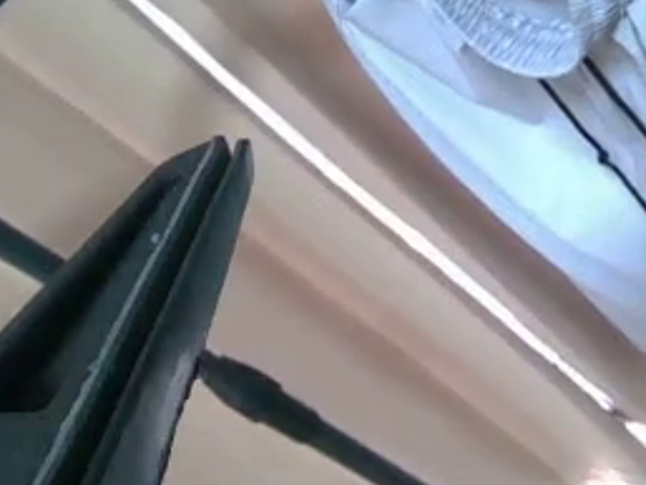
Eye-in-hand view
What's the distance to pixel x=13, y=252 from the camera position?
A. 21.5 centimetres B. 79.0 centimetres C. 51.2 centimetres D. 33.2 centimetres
C
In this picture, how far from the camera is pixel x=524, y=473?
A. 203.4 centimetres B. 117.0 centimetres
B
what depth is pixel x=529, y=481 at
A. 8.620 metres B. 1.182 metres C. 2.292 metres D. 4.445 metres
B
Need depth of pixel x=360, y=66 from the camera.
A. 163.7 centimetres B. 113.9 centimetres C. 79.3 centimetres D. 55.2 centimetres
C
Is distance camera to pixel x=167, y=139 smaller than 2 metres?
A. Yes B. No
A
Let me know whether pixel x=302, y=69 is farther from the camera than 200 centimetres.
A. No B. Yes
A
